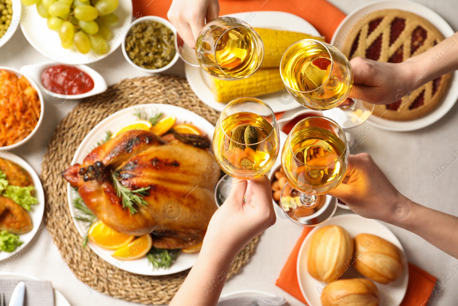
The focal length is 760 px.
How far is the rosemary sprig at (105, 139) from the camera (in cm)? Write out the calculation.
Endpoints: (110, 130), (97, 145)
True size ≈ 3.3 cm
Apparent size = √((110 − 97)² + (145 − 130)²) = 20 px
Depth = focal length × true size ÷ apparent size = 760 × 3.3 ÷ 20 = 125.4 cm
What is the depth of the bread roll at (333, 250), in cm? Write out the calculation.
Endpoints: (330, 224), (330, 282)
True size ≈ 9.4 cm
Apparent size = 282 − 224 = 58 px
Depth = focal length × true size ÷ apparent size = 760 × 9.4 ÷ 58 = 123.2 cm
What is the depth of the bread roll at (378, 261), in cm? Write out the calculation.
Endpoints: (378, 236), (378, 282)
True size ≈ 7.5 cm
Apparent size = 282 − 236 = 46 px
Depth = focal length × true size ÷ apparent size = 760 × 7.5 ÷ 46 = 123.9 cm
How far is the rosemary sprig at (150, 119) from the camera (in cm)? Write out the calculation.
Endpoints: (135, 109), (159, 120)
True size ≈ 4.4 cm
Apparent size = √((159 − 135)² + (120 − 109)²) = 26 px
Depth = focal length × true size ÷ apparent size = 760 × 4.4 ÷ 26 = 128.6 cm
